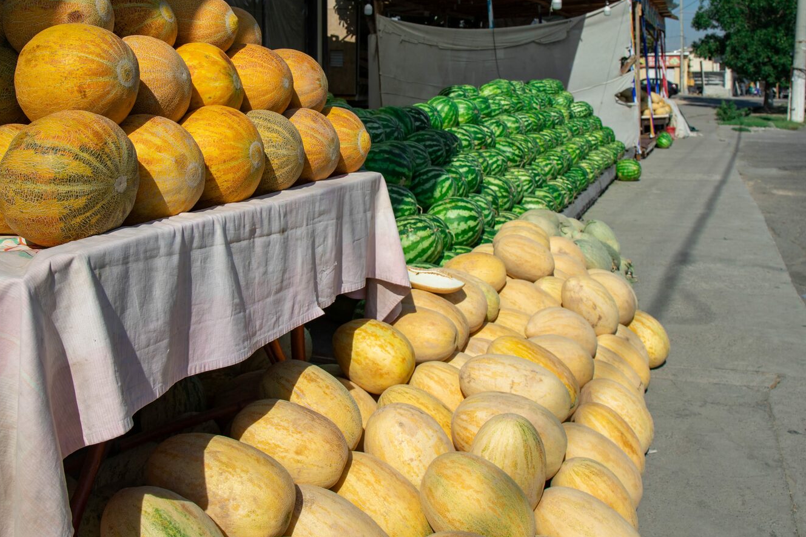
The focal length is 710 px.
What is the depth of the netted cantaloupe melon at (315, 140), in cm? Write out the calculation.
Edges: (305, 107), (321, 179)
True span: about 33.9 cm
Apparent span = sqrt((321 - 305)^2 + (179 - 107)^2) = 74 px
Distance from the camera = focal length * true span / apparent span = 710 * 33.9 / 74 = 325.3 cm
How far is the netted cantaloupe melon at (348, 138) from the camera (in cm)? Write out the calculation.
Edges: (340, 107), (353, 172)
True span: about 34.1 cm
Apparent span = sqrt((353 - 340)^2 + (172 - 107)^2) = 66 px
Distance from the camera = focal length * true span / apparent span = 710 * 34.1 / 66 = 366.8 cm
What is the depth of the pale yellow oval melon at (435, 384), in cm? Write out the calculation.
Edges: (416, 367), (464, 397)
True span: about 28.1 cm
Apparent span = sqrt((464 - 416)^2 + (397 - 367)^2) = 57 px
Distance from the camera = focal length * true span / apparent span = 710 * 28.1 / 57 = 350.0 cm
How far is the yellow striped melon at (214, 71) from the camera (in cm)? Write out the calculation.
Edges: (176, 49), (240, 106)
True span: about 34.7 cm
Apparent span = sqrt((240 - 176)^2 + (106 - 49)^2) = 86 px
Distance from the camera = focal length * true span / apparent span = 710 * 34.7 / 86 = 286.5 cm
